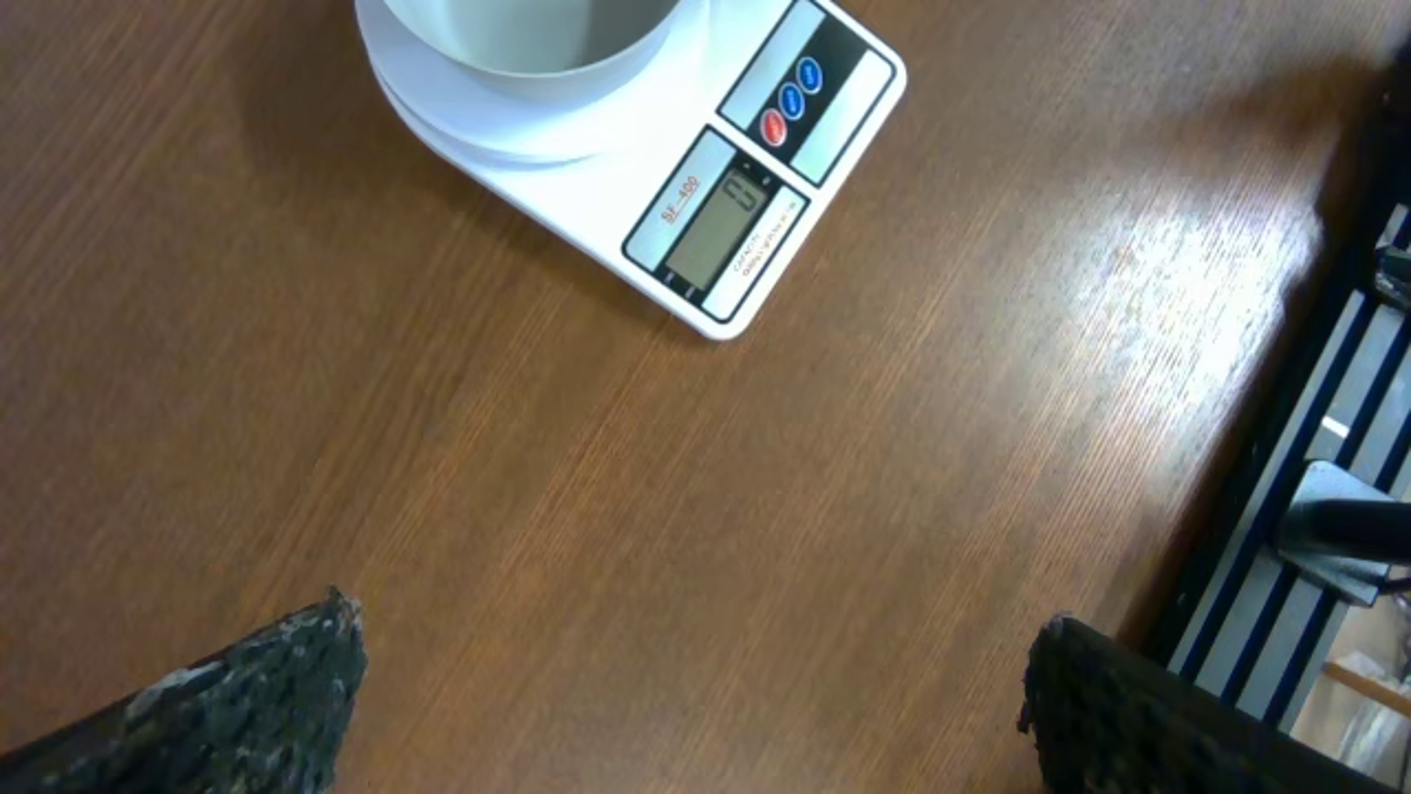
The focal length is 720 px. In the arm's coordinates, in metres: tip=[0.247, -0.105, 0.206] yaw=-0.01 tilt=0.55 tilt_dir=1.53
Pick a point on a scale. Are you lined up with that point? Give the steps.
Scale: pixel (677, 173)
Going straight down, the gripper lands at: (694, 522)
Gap right in the image ~ -0.008 m
Gap up in the image ~ 0.148 m
Image right, in the arm's axes = (cos(yaw), sin(yaw)) = (cos(-0.01), sin(-0.01)) = (1.000, -0.010)
Image up, in the arm's axes = (-sin(yaw), cos(yaw)) = (0.010, 1.000)
Move = gap right * image right + gap up * image up = -0.008 * (1.000, -0.010) + 0.148 * (0.010, 1.000) = (-0.007, 0.148) m
New position = tip + move = (0.247, -0.105) + (-0.007, 0.148) = (0.240, 0.043) m
Length of the move = sqrt((-0.007)**2 + 0.148**2) = 0.148 m
Lined up (within 0.02 m)? 0.148 >= 0.02, so no
